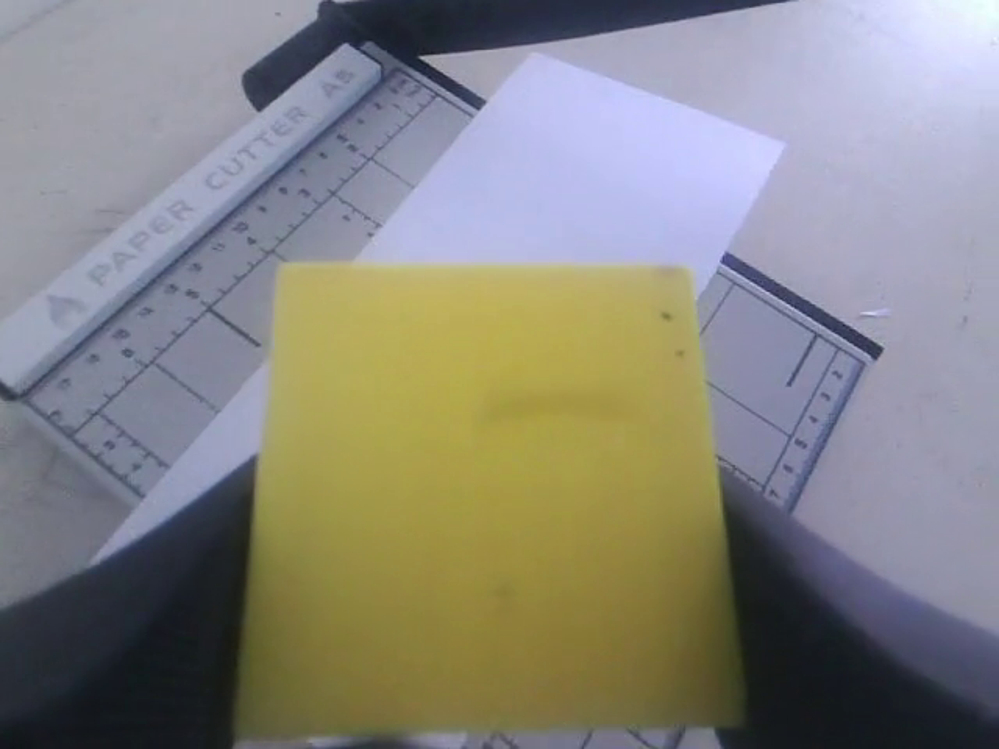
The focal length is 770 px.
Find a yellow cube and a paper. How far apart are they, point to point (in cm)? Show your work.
Yellow cube: pixel (487, 492), depth ≈ 9.9 cm
Paper: pixel (578, 173), depth ≈ 28.5 cm
Gap across the image ≈ 8.7 cm
Depth gap = 28.5 − 9.9 = 18.6 cm
Straight-line distance = √(gap across the image² + depth gap²) = √(8.7² + 18.6²) = 20.5 cm
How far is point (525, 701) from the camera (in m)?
0.090
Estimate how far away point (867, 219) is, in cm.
33.3
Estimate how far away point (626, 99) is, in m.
0.314
